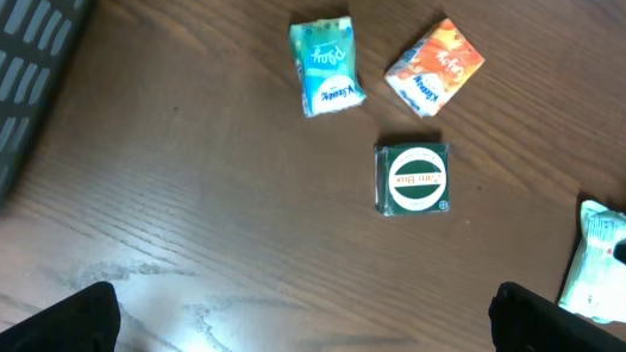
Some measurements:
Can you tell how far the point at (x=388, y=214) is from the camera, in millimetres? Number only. 347
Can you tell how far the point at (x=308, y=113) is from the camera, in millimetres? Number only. 323
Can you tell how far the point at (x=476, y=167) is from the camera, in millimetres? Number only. 386
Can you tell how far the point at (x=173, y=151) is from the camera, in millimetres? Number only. 325
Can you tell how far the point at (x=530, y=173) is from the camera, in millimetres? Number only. 399
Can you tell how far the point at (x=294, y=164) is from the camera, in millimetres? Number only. 347
